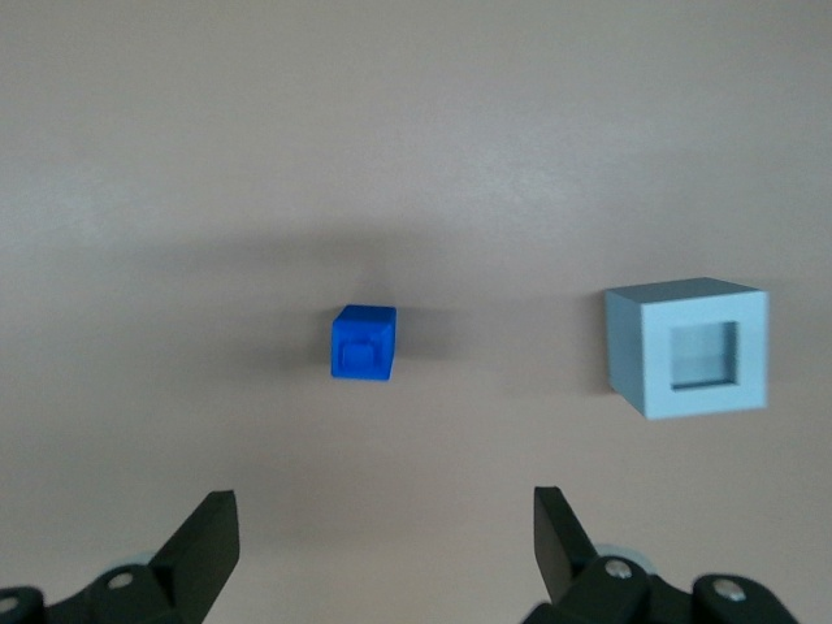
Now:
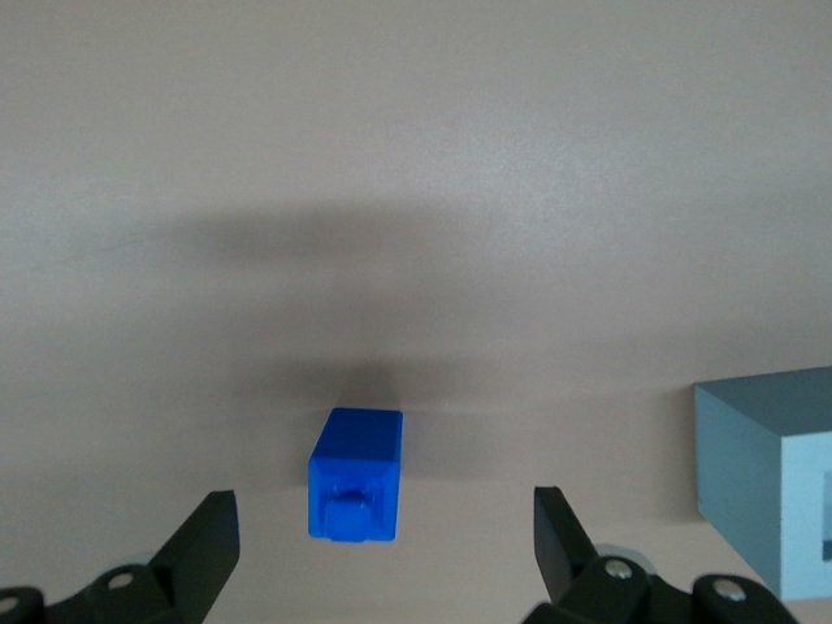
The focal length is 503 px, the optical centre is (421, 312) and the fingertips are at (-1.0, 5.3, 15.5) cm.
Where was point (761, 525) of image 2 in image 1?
[636, 373]
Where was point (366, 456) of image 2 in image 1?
[371, 320]
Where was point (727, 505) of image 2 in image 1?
[621, 369]
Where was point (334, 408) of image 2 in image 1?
[347, 305]
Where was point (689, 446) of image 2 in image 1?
[601, 336]
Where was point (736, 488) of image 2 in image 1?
[624, 353]
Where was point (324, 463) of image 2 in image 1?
[343, 324]
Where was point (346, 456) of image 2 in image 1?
[358, 320]
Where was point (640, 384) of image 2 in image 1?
[565, 289]
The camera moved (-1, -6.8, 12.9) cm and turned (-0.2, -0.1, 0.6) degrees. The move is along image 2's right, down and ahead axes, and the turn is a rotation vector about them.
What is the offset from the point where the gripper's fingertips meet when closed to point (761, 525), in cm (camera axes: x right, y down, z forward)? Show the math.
Match in image 1: (636, 373)
Lens distortion: small
With the camera's turn undone = (636, 373) rotated by (0.2, 0.1, -0.6) degrees = (638, 369)
Shift in y = 369 − 525 = -156 px
Pixels from centre = 369 − 312 = 57 px
Depth = (focal length × move down − pixels from centre × move ahead) ÷ shift = (503 × (-6.8) − 57 × 12.9) ÷ (-156) = (-3420.4 − 735.3) ÷ (-156) = -4155.7 ÷ (-156) = 26.6 cm
Right of the camera ≈ 18.2 cm
Down from the camera ≈ 11.5 cm
From the fingertips = (right, down, depth) − fingertips = (18.2, 11.5, 26.6) − (-1.0, 5.3, 15.5) = (19.2, 6.2, 11.1) cm
Between the fingers? no
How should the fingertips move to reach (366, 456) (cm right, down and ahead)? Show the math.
Match in image 1: (371, 320)
Lens distortion: small
With the camera's turn undone = (371, 320) rotated by (0.2, 0.1, -0.6) degrees = (372, 319)
Shift in y = 319 − 456 = -137 px
Pixels from centre = 319 − 312 = 7 px
Depth = (focal length × move down − pixels from centre × move ahead) ÷ shift = (503 × (-6.8) − 7 × 12.9) ÷ (-137) = (-3420.4 − 90.3) ÷ (-137) = -3510.7 ÷ (-137) = 25.6 cm
Right of the camera = (x − centre x) × depth ÷ focal length = (366 − 421) × 25.6 ÷ 503 = -2.8 cm
Down from the camera = (y − centre y) × depth ÷ focal length = (456 − 312) × 25.6 ÷ 503 = 7.3 cm
From the fingertips = (right, down, depth) − fingertips = (-2.8, 7.3, 25.6) − (-1.0, 5.3, 15.5) = (-1.8, 2.0, 10.1) cm
Between the fingers? no
